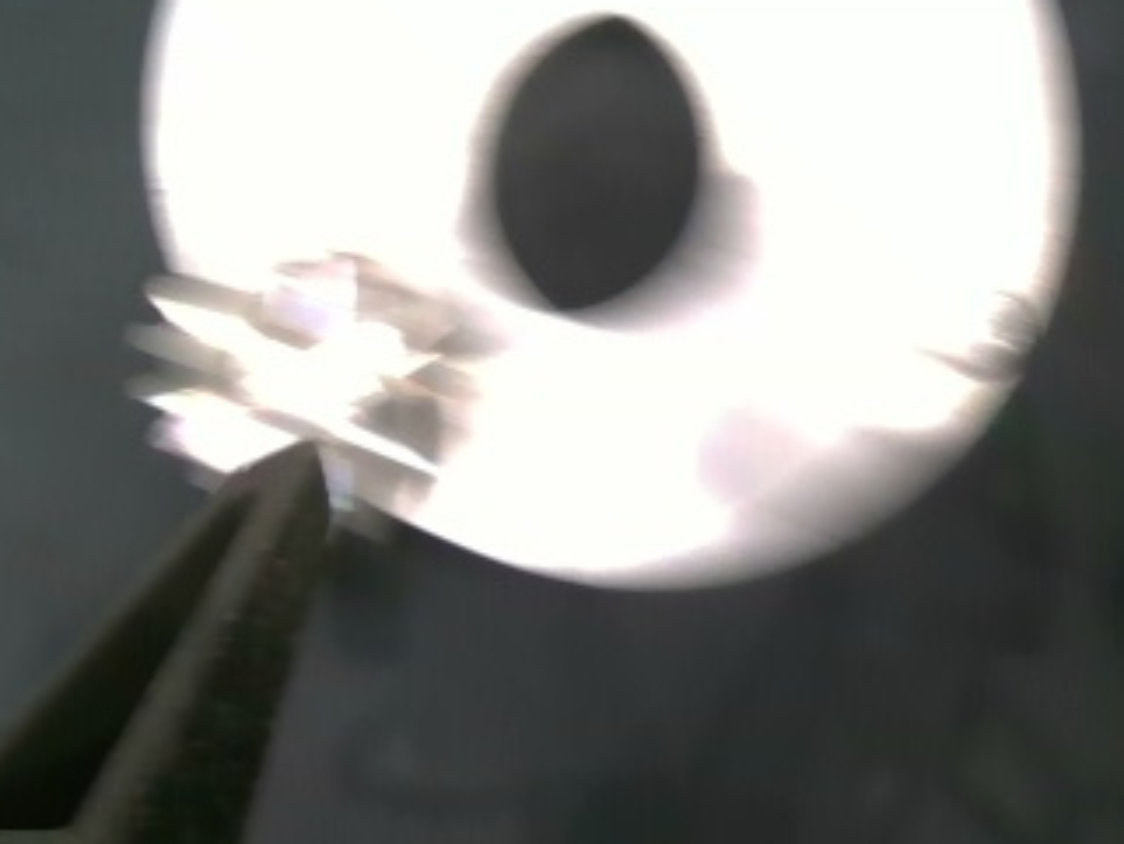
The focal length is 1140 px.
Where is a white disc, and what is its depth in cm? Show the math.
Position in the image: (698, 432)
Edge pixels: (162, 241), (1062, 241)
Size in the image = 1062 - 162 = 900 px
Physical size: about 15.0 cm
Distance from the camera = focal length * physical size / size in the image = 1140 * 15.0 / 900 = 19.0 cm
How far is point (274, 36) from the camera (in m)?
0.176
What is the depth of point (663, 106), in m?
0.186
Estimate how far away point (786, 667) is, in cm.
20.9
